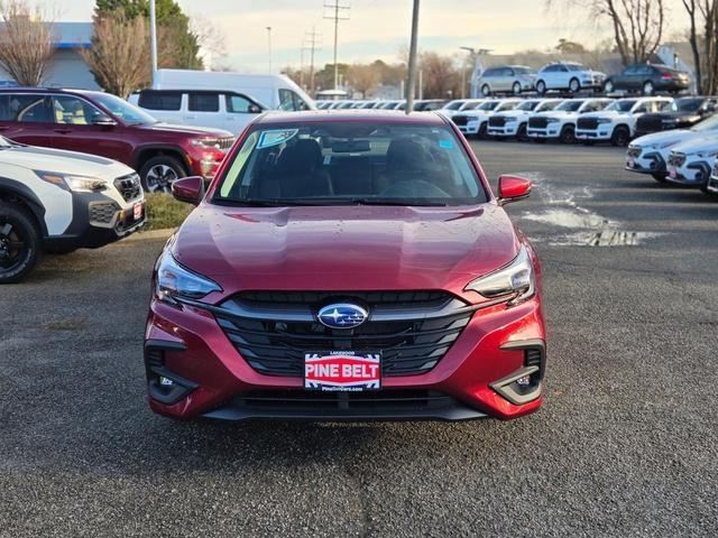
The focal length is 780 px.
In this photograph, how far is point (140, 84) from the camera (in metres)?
36.6

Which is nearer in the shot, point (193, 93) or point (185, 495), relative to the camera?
point (185, 495)

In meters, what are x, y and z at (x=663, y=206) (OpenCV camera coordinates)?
(4.90, -1.00, 12.48)

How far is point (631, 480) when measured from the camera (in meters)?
3.44

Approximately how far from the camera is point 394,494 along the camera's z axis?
10.8ft

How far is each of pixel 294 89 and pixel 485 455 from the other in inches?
705

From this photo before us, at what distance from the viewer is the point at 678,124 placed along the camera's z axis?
23.7 meters

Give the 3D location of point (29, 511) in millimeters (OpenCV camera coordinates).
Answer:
(-1344, 991, 3166)

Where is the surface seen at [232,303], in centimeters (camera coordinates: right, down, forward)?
(-55, 15, 338)

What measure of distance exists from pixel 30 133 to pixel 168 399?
8.83 meters

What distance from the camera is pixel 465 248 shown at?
12.0ft

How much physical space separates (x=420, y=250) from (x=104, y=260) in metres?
5.53

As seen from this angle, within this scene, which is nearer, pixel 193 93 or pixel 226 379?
pixel 226 379

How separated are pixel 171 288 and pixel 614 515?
215cm

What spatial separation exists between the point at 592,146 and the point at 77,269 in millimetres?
24608

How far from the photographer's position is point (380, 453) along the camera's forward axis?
12.1 ft

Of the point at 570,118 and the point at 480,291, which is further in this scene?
the point at 570,118

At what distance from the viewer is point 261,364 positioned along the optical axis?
3.33 metres

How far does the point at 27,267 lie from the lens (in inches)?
279

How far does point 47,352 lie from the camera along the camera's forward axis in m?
5.20

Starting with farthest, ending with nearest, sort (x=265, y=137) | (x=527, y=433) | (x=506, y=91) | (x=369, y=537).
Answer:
1. (x=506, y=91)
2. (x=265, y=137)
3. (x=527, y=433)
4. (x=369, y=537)

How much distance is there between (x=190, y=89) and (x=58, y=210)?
1334cm

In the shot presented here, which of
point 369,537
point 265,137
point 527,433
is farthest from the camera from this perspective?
point 265,137
